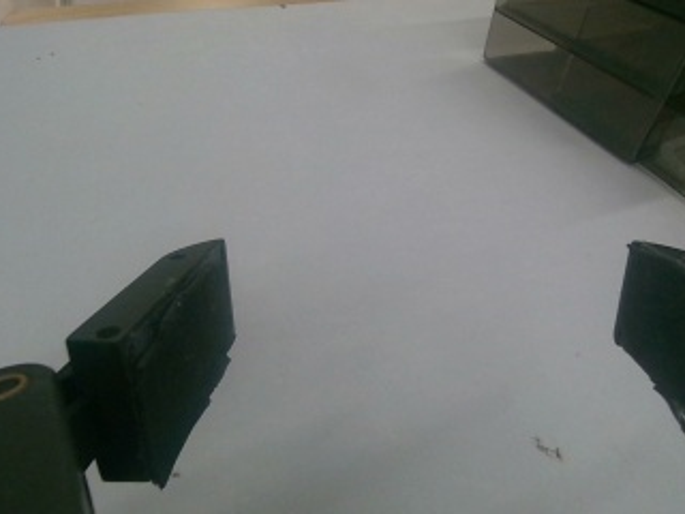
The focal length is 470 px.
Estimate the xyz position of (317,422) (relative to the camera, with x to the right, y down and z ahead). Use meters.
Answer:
(-0.007, 0.046, 0.131)

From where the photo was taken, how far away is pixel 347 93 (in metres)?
0.271

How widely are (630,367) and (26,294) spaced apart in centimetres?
20.0

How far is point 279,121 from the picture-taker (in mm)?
246

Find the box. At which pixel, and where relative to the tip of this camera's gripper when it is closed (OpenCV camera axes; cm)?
[662, 73], offset (12.8, -8.6, 9.0)

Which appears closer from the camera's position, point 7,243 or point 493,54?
point 7,243

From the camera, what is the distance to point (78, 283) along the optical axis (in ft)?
0.540

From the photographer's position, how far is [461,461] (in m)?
0.123

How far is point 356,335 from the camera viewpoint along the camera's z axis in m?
0.152

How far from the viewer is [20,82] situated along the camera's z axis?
10.45 inches

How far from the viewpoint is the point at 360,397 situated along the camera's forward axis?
0.136m

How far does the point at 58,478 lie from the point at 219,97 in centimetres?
24.3

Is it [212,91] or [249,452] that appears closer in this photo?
[249,452]

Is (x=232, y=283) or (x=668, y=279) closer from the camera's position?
(x=668, y=279)

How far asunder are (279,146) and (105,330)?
174mm

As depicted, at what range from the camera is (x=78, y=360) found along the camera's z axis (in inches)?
2.57

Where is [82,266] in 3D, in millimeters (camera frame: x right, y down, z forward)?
(-91, 3, 170)

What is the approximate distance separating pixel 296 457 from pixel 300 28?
30.8 centimetres
